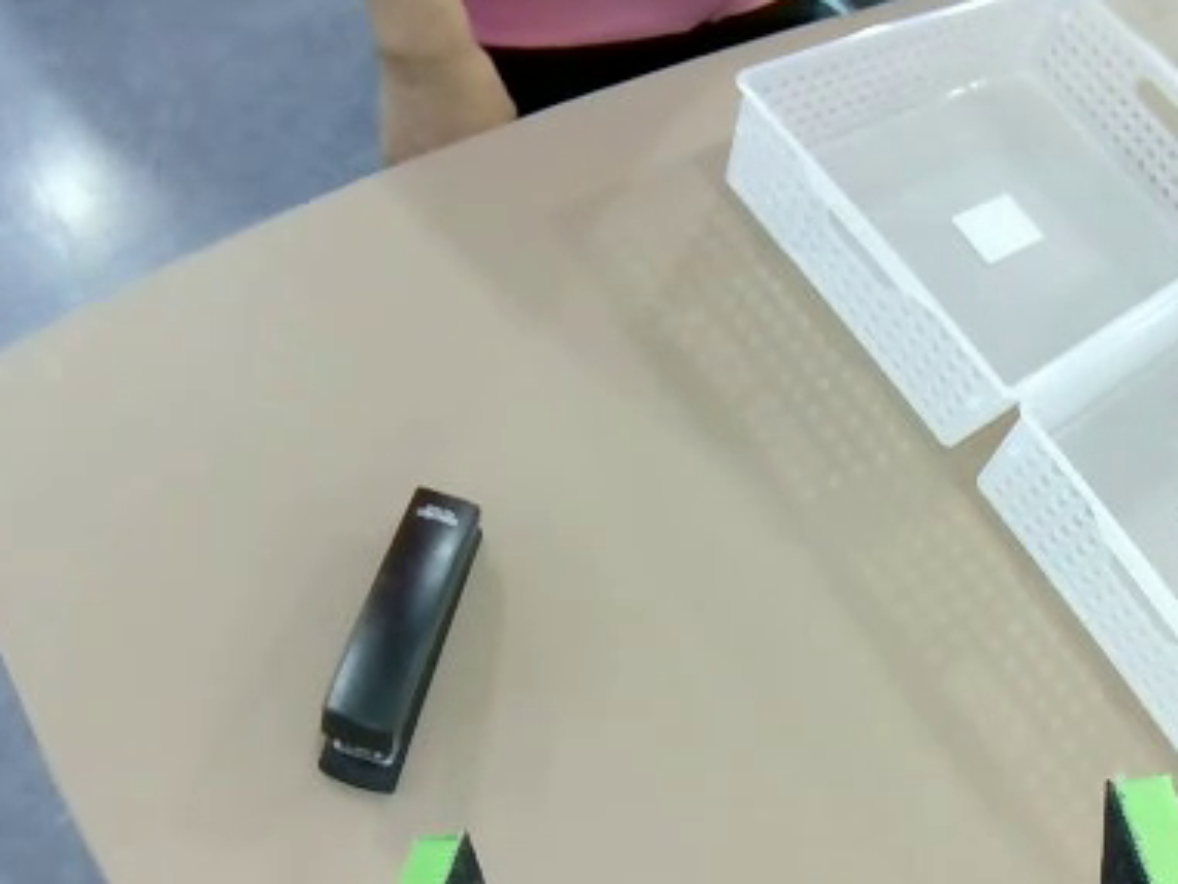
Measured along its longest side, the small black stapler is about 4.8 inches.
